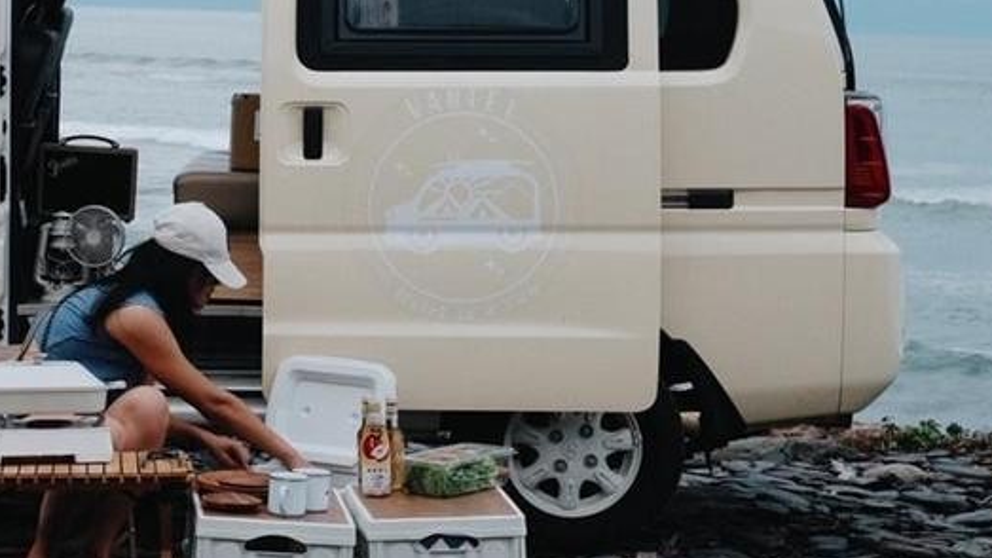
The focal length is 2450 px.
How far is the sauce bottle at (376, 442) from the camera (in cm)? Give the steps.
Edges: (381, 400), (376, 498)
Actual size ~ 29.8 cm
Size in the image = sqrt((381 - 376)**2 + (498 - 400)**2) = 98 px
Depth = focal length * actual size / size in the image = 2450 * 29.8 / 98 = 745.0 cm
